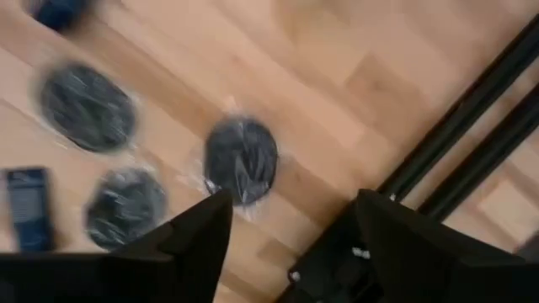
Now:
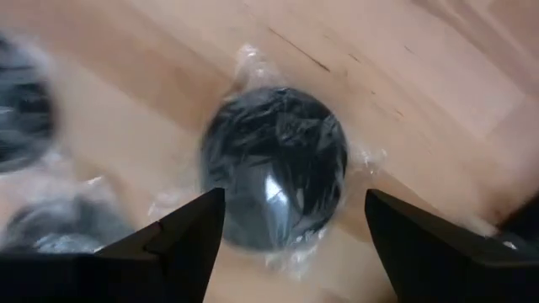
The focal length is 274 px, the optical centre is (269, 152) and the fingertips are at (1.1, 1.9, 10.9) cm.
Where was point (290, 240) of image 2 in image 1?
[251, 200]
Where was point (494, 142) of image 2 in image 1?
[357, 150]
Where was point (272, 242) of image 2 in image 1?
[241, 200]
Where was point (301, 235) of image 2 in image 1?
[257, 196]
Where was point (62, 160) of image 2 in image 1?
[135, 147]
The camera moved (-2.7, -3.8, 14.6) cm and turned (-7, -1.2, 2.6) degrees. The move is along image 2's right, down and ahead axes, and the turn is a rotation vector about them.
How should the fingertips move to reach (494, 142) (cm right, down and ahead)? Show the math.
In image 1: (357, 150)
Lens distortion: small
With the camera's turn undone = (357, 150) rotated by (7, 1.2, -2.6) degrees = (363, 112)
Parallax in x = 363 - 494 = -131 px
Pixels from centre = 363 - 269 = 94 px
Depth = (focal length * move right - pixels from centre * move ahead) / parallax = (274 * (-2.7) - 94 * 14.6) / (-131) = (-739.8 - 1372.4) / (-131) = -2112.2 / (-131) = 16.1 cm
Right of the camera ≈ 13.4 cm
Down from the camera ≈ -0.6 cm
From the fingertips = (right, down, depth) - fingertips = (13.4, -0.6, 16.1) - (1.1, 1.9, 10.9) = (12.3, -2.5, 5.2) cm
Between the fingers? no
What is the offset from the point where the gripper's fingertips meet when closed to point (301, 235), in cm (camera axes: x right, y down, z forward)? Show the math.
In image 1: (257, 196)
Lens distortion: small
With the camera's turn undone = (257, 196) rotated by (7, 1.2, -2.6) degrees = (264, 163)
Parallax in y = 163 - 235 = -72 px
Pixels from centre = 163 - 152 = 11 px
Depth = (focal length * move down - pixels from centre * move ahead) / parallax = (274 * (-3.8) - 11 * 14.6) / (-72) = (-1041.2 - 160.6) / (-72) = -1201.8 / (-72) = 16.7 cm
Right of the camera = (x - centre x) * depth / focal length = (301 - 269) * 16.7 / 274 = 2.0 cm
Down from the camera = (y - centre y) * depth / focal length = (235 - 152) * 16.7 / 274 = 5.1 cm
From the fingertips = (right, down, depth) - fingertips = (2.0, 5.1, 16.7) - (1.1, 1.9, 10.9) = (0.9, 3.2, 5.8) cm
Between the fingers? no
